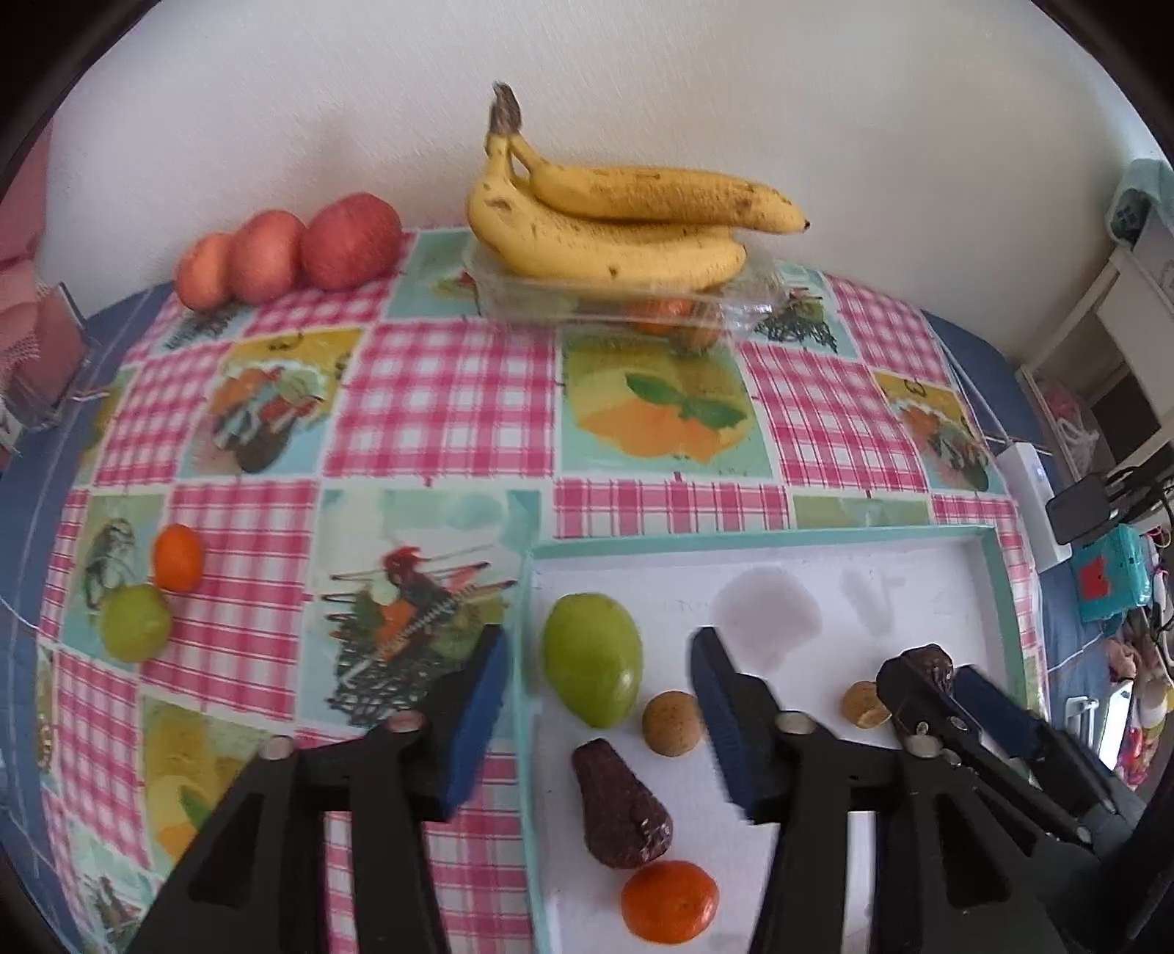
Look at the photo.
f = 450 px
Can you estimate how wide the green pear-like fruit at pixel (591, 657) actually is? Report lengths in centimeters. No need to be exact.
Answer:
Best guess: 4 centimeters.
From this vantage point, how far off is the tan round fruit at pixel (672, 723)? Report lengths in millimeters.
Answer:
It's about 156 millimeters away.
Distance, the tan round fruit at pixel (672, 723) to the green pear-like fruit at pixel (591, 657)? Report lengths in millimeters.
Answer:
It's about 42 millimeters.
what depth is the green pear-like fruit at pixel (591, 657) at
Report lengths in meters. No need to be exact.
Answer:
Maybe 0.15 meters.
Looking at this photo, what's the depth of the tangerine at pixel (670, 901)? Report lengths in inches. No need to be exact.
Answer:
Depth: 5 inches.
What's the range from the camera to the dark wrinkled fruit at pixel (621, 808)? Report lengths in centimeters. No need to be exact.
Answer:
It's 14 centimeters away.
